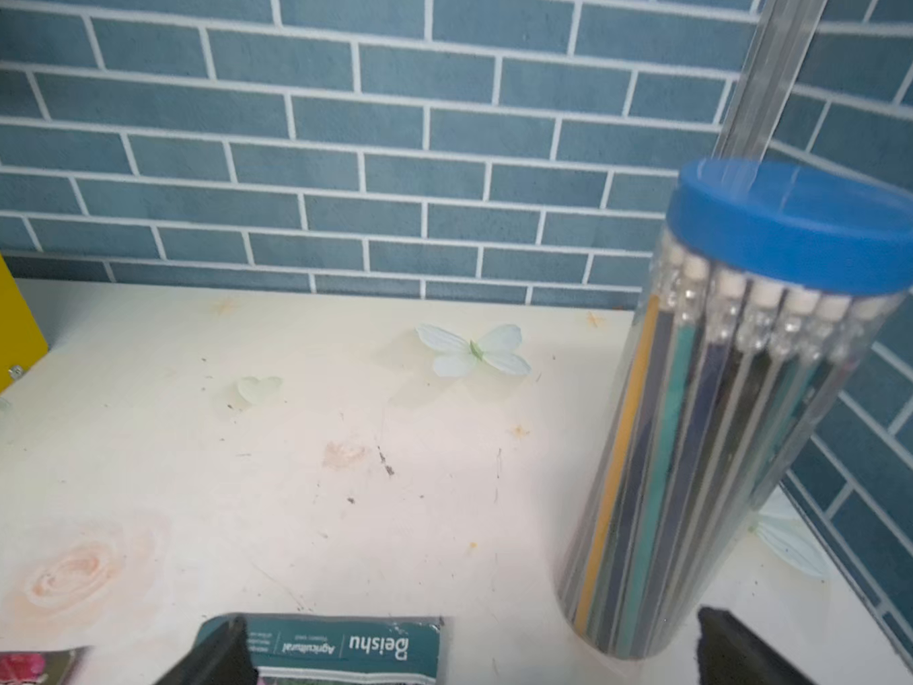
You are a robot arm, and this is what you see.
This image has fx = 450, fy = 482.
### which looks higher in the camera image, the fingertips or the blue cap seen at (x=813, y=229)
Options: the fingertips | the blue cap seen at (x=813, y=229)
the blue cap seen at (x=813, y=229)

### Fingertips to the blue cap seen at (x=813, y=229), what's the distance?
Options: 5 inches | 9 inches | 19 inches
5 inches

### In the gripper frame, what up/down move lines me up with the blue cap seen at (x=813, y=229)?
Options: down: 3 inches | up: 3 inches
up: 3 inches

